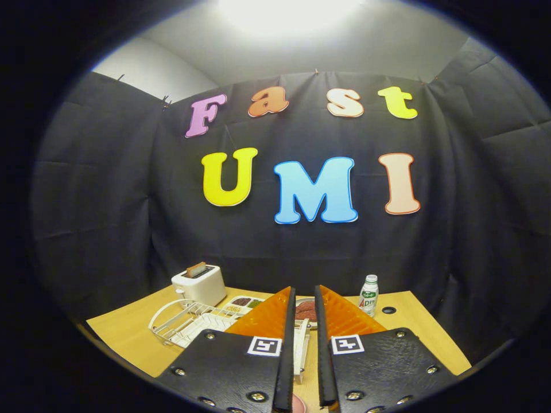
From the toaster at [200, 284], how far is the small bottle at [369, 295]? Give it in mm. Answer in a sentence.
The Euclidean distance from the toaster at [200, 284] to the small bottle at [369, 295] measures 553 mm.
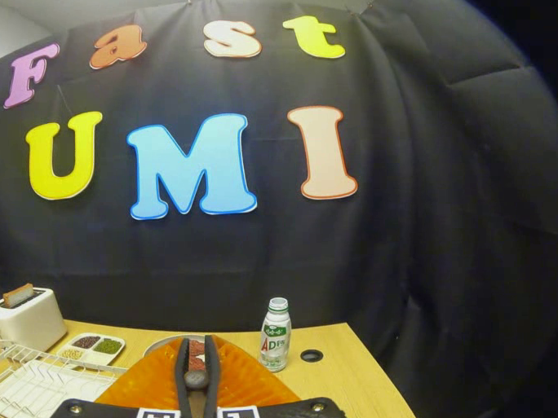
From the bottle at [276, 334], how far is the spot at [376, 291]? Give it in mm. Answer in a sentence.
The Euclidean distance from the bottle at [276, 334] to the spot at [376, 291] measures 433 mm.
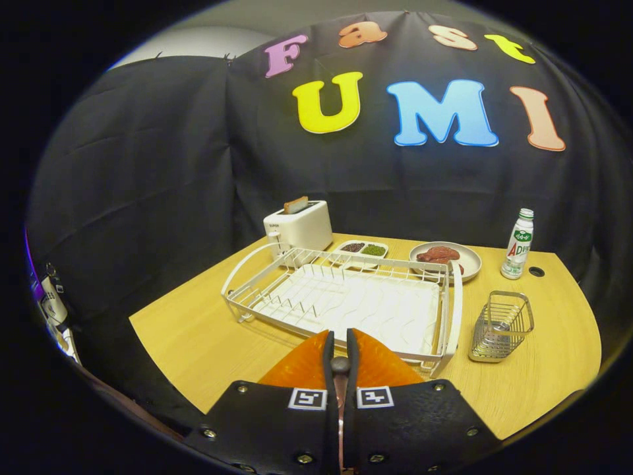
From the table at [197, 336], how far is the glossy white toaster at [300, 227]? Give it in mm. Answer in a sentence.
The Euclidean distance from the table at [197, 336] to the glossy white toaster at [300, 227] measures 390 mm.
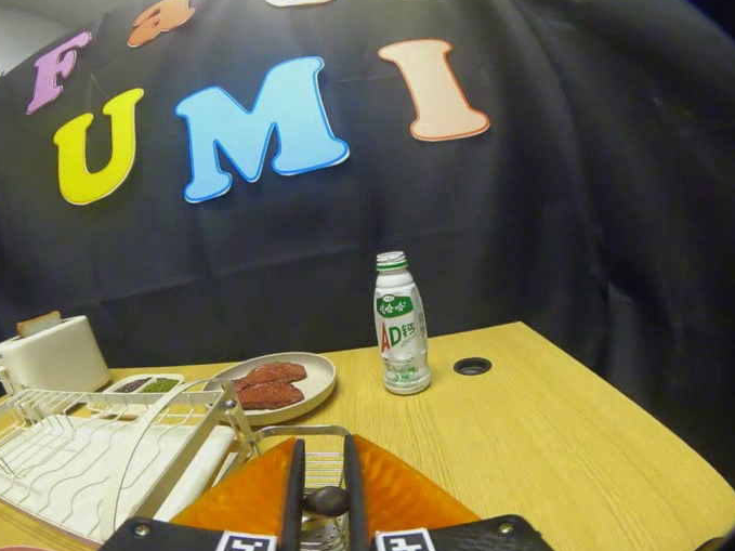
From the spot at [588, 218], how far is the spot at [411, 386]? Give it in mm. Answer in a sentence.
The Euclidean distance from the spot at [588, 218] to the spot at [411, 386] measures 552 mm.
